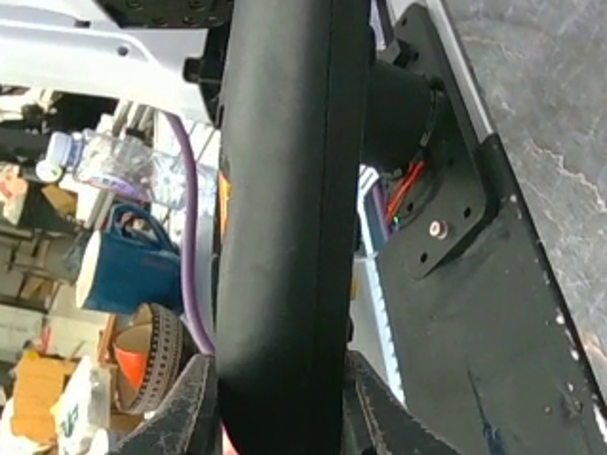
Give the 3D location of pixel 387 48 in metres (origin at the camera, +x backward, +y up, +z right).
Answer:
(-0.513, 0.121, 0.057)

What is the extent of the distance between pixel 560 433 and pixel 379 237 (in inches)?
8.23

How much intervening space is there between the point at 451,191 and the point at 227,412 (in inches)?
12.33

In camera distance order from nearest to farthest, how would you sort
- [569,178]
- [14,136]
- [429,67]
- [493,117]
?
1. [569,178]
2. [493,117]
3. [429,67]
4. [14,136]

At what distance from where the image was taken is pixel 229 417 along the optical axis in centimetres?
12.1

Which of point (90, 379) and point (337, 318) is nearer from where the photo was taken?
point (337, 318)

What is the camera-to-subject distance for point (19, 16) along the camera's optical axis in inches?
14.05

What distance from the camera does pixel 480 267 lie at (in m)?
0.39

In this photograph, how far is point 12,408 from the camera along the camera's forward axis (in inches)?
132.73

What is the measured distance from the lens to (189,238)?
422 mm

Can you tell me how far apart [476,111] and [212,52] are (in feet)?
0.52

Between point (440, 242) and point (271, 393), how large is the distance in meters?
0.31

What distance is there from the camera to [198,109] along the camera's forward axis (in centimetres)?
38.4

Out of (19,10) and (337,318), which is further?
(19,10)

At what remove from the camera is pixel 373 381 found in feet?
0.40

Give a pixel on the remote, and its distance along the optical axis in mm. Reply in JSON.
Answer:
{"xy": [292, 158], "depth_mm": 103}

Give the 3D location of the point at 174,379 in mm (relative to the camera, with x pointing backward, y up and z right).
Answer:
(-707, -147, -125)

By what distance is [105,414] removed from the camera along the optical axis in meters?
2.62
